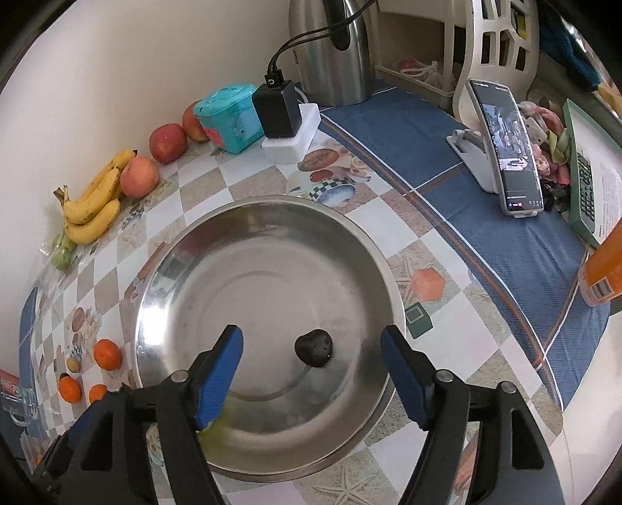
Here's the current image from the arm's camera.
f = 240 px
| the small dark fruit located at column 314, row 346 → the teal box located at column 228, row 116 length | 11.4 inches |
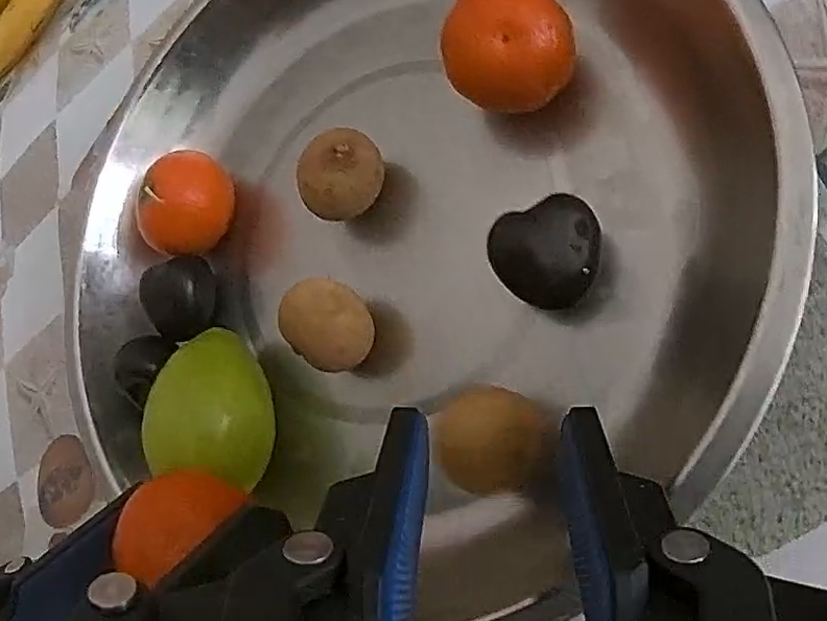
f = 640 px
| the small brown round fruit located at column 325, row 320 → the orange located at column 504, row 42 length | 3.3 inches |
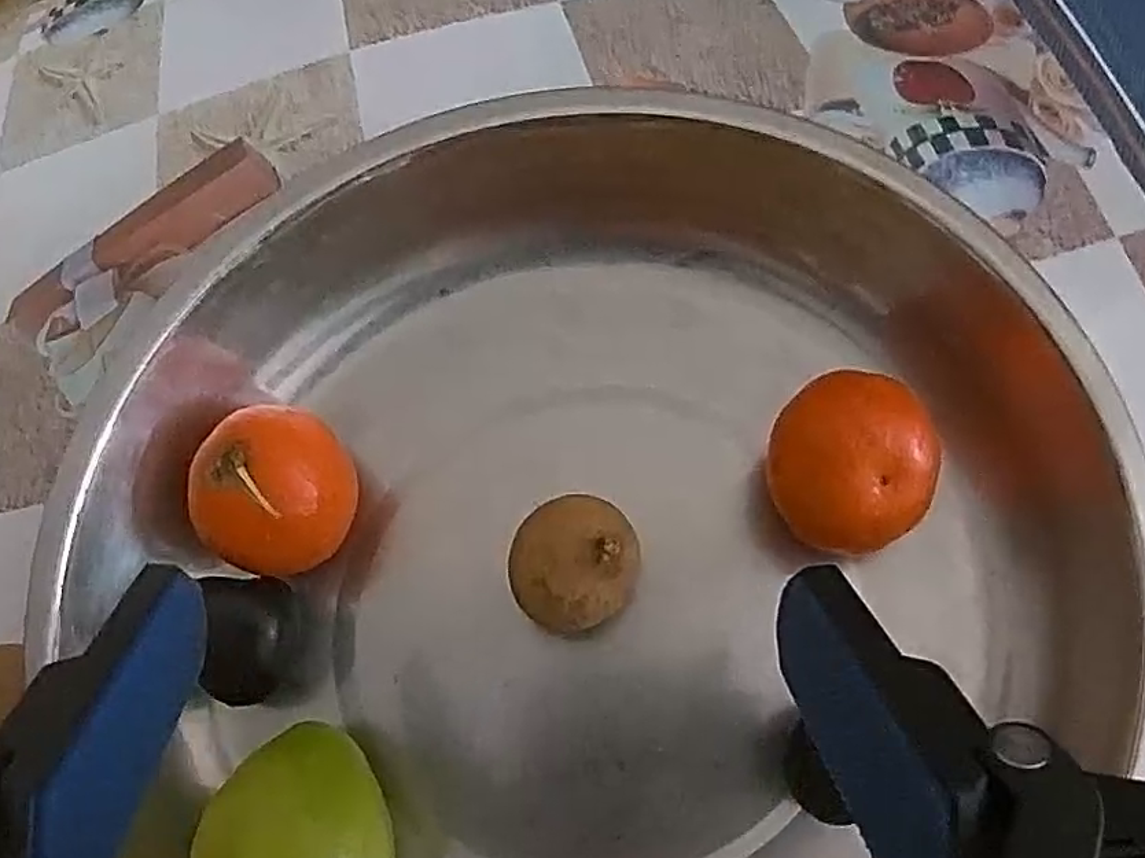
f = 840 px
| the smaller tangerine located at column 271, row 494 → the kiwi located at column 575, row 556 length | 2.4 inches |
